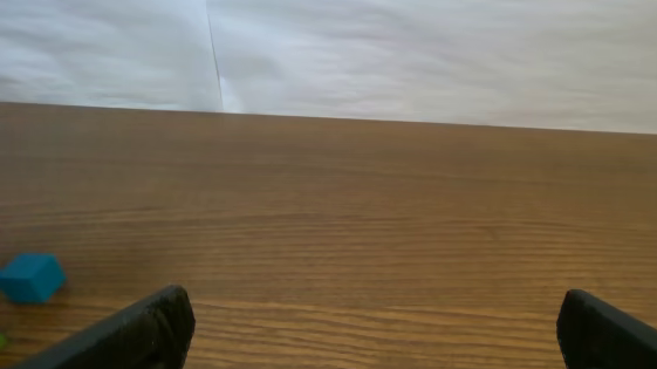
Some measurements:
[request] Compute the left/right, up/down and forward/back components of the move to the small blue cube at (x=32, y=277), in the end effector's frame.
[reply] left: 0.261 meters, down: 0.120 meters, forward: 0.145 meters
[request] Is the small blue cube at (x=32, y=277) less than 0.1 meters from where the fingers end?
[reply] nope
